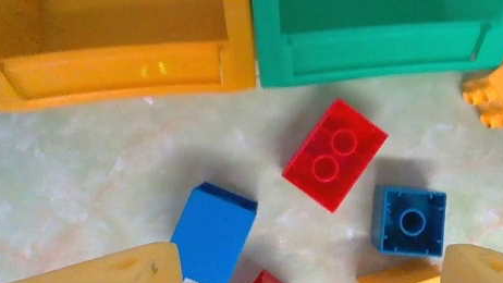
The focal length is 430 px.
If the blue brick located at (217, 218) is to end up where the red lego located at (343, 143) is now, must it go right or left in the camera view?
Right.
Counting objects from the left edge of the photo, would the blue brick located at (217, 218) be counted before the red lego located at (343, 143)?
Yes.
